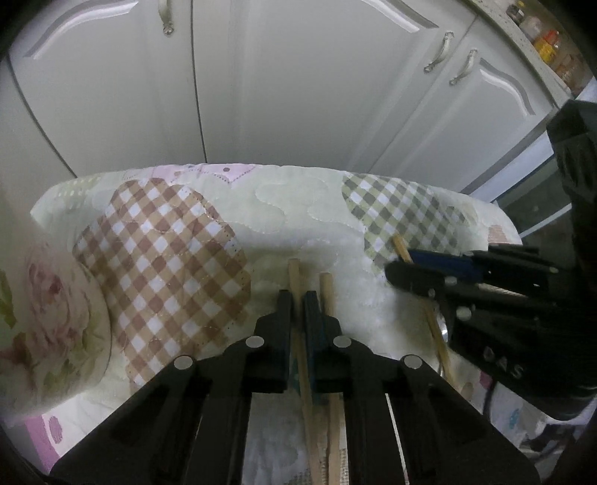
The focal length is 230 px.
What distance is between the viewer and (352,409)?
5.1 cm

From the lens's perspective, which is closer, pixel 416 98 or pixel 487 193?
pixel 416 98

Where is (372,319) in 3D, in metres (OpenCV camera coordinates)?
(0.048, 0.046, 0.130)

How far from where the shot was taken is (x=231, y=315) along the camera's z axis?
0.117 metres

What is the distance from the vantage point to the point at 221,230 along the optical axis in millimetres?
131

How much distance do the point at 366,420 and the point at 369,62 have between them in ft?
1.480

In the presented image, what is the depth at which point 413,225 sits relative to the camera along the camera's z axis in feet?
0.526

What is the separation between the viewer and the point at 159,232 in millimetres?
123

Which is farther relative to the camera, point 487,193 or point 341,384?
point 487,193

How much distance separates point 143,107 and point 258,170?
39.4 centimetres

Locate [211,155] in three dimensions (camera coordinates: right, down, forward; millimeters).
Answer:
(-205, -216, 506)

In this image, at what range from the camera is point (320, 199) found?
15.1 centimetres

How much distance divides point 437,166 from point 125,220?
75.3 cm

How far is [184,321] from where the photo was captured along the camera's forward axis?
11.0cm

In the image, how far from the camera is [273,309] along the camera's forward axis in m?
0.123

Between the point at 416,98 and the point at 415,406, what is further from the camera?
the point at 416,98

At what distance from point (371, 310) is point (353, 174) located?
0.102m

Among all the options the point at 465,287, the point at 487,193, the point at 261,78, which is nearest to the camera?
the point at 465,287

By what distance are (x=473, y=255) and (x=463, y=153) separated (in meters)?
0.611

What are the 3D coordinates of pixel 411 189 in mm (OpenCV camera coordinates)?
(98, -46, 173)

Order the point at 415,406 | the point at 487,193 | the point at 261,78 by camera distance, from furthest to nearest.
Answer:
the point at 487,193 > the point at 261,78 > the point at 415,406

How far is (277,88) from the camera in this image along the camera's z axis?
13.75 inches

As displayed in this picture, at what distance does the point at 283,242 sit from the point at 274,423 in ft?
0.352
